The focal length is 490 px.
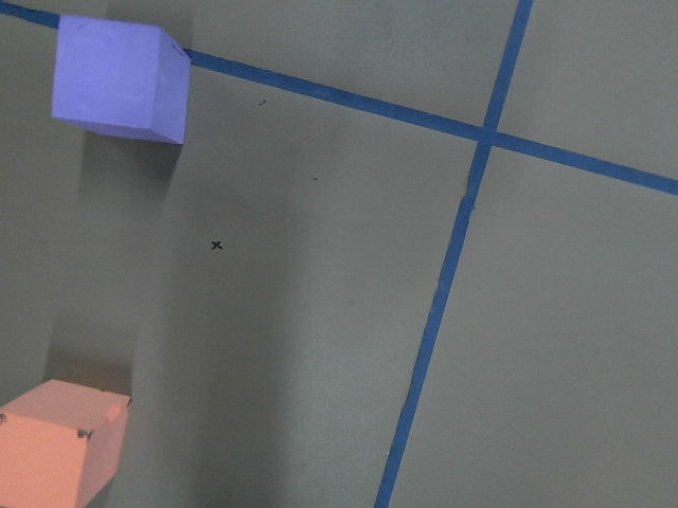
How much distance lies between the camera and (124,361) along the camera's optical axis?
1.171 ft

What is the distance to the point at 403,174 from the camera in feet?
1.146

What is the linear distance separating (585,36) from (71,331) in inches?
16.67

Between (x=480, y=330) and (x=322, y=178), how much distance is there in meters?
0.159

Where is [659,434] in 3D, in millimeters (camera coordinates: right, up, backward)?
(238, -136, -363)

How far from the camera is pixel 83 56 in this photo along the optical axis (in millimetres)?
285

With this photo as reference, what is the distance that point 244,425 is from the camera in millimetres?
361

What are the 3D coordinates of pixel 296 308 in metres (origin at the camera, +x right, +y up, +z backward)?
(-0.032, -0.041, -0.355)

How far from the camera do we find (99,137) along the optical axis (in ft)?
1.136

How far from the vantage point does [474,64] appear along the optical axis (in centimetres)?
34.4

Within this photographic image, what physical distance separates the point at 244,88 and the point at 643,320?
333 millimetres

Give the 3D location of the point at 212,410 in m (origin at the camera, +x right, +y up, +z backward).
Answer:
(-0.094, -0.116, -0.360)

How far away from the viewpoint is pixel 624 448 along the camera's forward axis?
364mm

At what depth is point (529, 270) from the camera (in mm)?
354

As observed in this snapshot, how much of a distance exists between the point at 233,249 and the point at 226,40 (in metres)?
0.146

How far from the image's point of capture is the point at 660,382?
1.183 ft

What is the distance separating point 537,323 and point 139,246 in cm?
29.3

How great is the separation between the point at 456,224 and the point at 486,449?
0.168 meters
